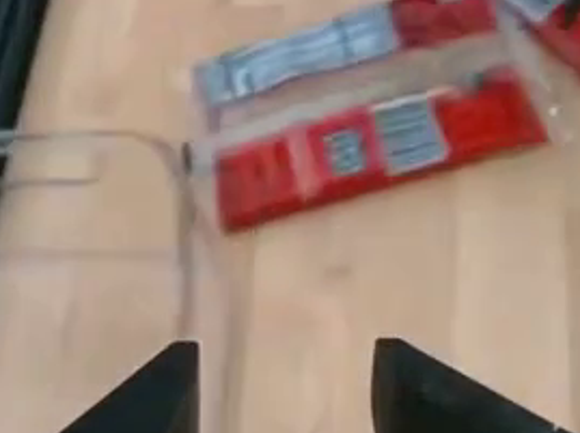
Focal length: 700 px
Does the small code label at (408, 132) come in narrower than 5 centimetres? Return a boolean.
True
Does the small code label have to move left or right to be centred horizontally in the picture?
left
